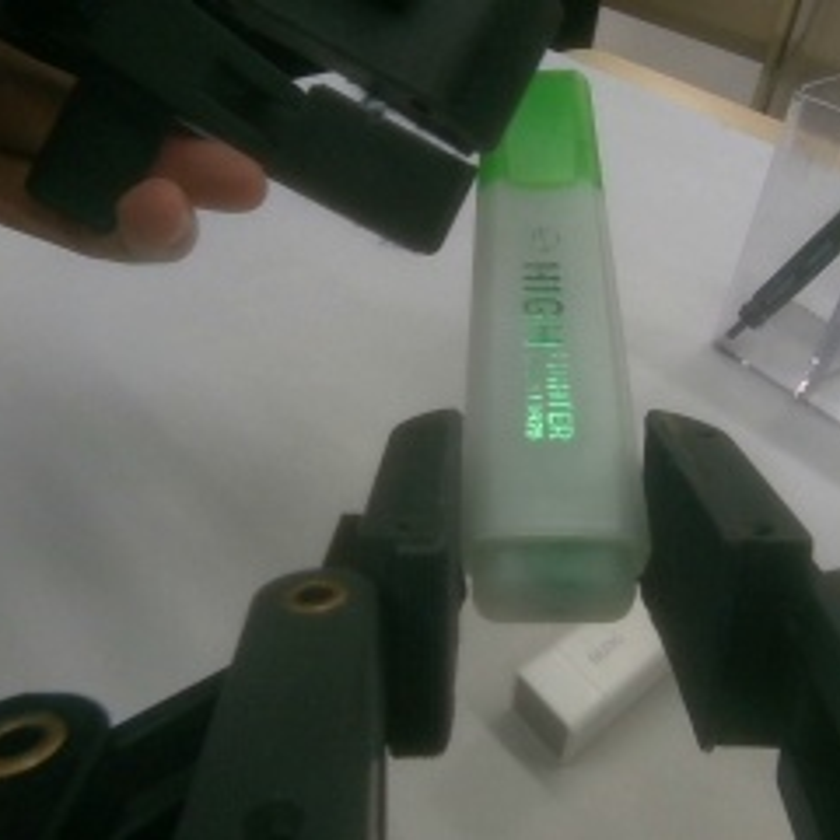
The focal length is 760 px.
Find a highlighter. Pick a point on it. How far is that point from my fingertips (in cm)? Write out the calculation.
Where the fingertips would meet: pixel (545, 464), depth ≈ 11.2 cm
Highlighter: pixel (551, 495), depth ≈ 8.2 cm
Forward = object depth − fingertip depth = 8.2 − 11.2 = -3.0 cm
Right of the fingertips ≈ -0.2 cm
Down from the fingertips ≈ 0.2 cm
Total distance = √(forward² + right² + down²) = √((-3.0)² + (-0.2)² + 0.2²) = 3.0 cm
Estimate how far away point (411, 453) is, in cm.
8.8
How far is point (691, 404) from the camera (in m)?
0.279
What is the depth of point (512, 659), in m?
0.198
